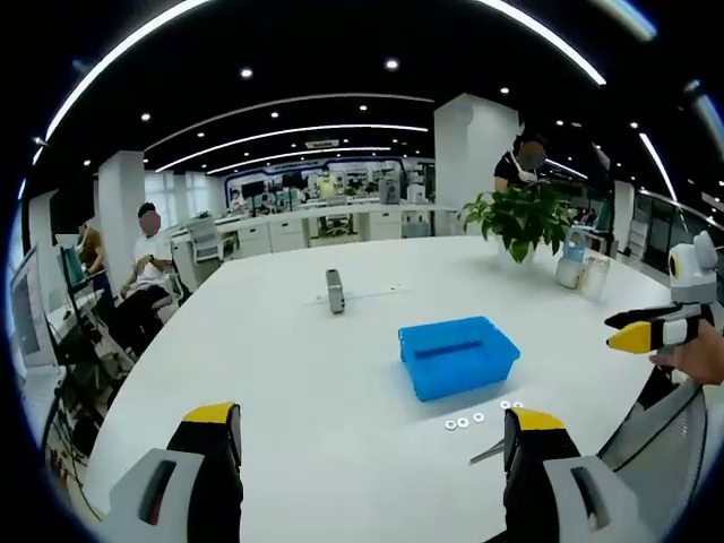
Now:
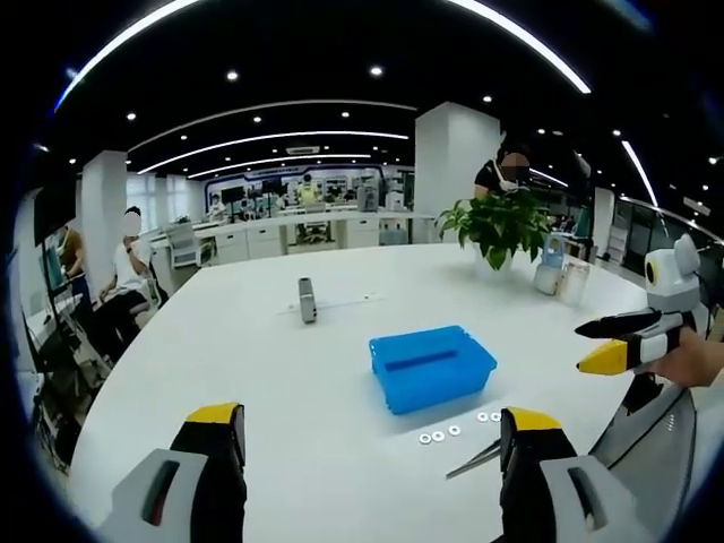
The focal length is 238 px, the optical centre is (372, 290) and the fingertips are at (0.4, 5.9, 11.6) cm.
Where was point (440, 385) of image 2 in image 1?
[466, 372]
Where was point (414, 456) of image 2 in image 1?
[438, 442]
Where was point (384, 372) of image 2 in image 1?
[412, 360]
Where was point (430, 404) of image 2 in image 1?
[456, 391]
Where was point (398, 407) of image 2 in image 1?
[425, 394]
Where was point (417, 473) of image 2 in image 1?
[440, 459]
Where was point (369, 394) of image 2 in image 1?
[396, 383]
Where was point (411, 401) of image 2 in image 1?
[438, 388]
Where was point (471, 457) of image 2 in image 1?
[494, 443]
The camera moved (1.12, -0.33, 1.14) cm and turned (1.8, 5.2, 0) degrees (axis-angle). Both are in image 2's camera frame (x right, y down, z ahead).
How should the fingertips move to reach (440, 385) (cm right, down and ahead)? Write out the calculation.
In image 1: (466, 372)
Lens distortion: small
Without the rotation = (466, 372) rotated by (-1.8, -5.2, 0) degrees = (443, 378)
Disparity in y = 378 - 385 = -7 px, too small to triangulate
Depth: about 28.7 cm
Right of the camera: about 8.9 cm
Down from the camera: about 12.4 cm
From the fingertips = (right, down, depth) - fingertips = (8.9, 12.4, 28.7) - (0.4, 5.9, 11.6) = (8.5, 6.5, 17.1) cm
If I closed now, would that point be between the fingertips? no
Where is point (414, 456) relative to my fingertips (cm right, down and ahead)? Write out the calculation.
In image 1: (438, 442)
Lens distortion: too large to triangulate
Depth: about 23.1 cm
Right of the camera: about 5.0 cm
Down from the camera: about 19.8 cm
From the fingertips = (right, down, depth) - fingertips = (5.0, 19.8, 23.1) - (0.4, 5.9, 11.6) = (4.6, 13.9, 11.5) cm
If I closed now, would that point be between the fingertips? no
